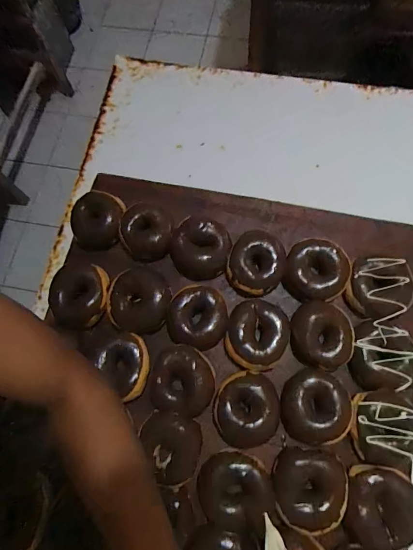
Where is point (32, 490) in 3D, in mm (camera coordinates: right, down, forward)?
(-238, 294, 443)

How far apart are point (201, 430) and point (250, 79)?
0.643 m

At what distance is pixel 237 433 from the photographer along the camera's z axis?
0.454 metres

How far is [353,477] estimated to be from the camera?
424 mm

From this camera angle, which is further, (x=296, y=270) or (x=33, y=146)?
(x=33, y=146)

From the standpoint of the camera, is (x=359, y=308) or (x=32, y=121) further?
(x=32, y=121)

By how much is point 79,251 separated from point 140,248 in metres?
0.103

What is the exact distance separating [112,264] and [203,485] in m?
0.349

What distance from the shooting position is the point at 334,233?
536 millimetres

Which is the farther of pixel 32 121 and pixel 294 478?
pixel 32 121

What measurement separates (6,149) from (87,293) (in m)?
1.366

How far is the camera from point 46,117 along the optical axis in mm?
1575

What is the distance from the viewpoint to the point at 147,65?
0.652m

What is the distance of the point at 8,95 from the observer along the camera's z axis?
4.635 ft

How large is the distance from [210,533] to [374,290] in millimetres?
397

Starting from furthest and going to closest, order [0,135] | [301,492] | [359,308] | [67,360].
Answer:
[0,135] > [359,308] > [301,492] > [67,360]

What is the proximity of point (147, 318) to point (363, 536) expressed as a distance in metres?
0.401

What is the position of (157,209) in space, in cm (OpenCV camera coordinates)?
(-7.8, -10.4, 52.1)

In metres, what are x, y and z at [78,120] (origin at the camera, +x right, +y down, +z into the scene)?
(-0.635, -0.769, 1.612)

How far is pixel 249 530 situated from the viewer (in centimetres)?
40.9

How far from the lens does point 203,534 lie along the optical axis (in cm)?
41.6

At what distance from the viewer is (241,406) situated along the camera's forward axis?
458 millimetres

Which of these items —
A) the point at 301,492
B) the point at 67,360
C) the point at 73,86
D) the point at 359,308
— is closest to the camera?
the point at 67,360
